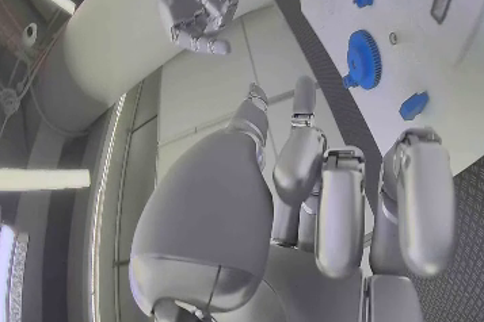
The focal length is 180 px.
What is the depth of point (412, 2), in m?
0.096
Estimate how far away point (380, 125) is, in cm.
21.7
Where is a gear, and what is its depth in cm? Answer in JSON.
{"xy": [365, 60], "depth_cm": 18.9}
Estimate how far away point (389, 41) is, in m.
0.145
